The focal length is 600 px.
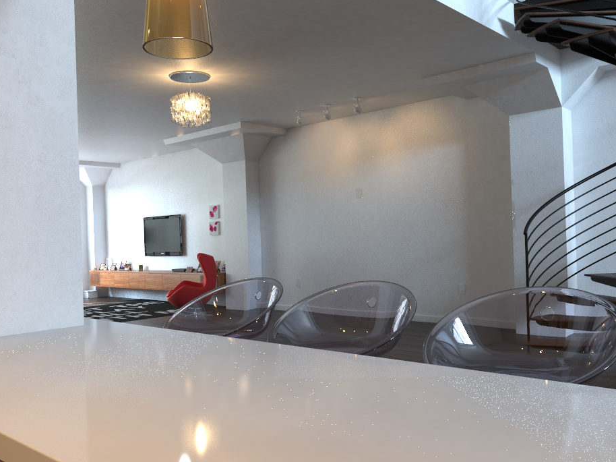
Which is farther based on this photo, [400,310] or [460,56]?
[460,56]

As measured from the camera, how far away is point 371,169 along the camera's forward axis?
870cm

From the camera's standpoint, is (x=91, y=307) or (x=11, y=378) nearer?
(x=11, y=378)

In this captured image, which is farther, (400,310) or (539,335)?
(400,310)

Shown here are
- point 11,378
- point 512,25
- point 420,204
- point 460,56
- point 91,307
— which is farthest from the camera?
point 91,307

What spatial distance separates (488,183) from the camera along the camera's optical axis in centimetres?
750

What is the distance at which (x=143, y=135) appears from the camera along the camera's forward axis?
9.95 meters

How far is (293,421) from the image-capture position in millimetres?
1058

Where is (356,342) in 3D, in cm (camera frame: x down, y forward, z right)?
(41, 218, 18)

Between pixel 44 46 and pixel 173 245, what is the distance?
9.73m

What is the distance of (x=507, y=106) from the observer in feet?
22.7

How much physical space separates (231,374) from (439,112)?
7.05 metres

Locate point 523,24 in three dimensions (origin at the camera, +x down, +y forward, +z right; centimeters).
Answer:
(-177, 515, 184)

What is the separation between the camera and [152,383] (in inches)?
54.2

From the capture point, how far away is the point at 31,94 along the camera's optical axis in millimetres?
2304

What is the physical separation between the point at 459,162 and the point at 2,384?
7.01m

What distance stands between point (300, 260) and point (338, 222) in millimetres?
1002

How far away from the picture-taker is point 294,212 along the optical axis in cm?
974

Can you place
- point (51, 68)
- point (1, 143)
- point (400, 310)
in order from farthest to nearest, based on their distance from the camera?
point (51, 68) > point (1, 143) > point (400, 310)

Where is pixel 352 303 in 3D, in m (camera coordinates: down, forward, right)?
(0.28, 2.26, 0.17)

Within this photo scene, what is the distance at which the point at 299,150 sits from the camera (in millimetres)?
9661

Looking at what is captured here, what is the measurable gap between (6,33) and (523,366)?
215 centimetres

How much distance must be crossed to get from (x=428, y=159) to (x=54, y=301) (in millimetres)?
6421
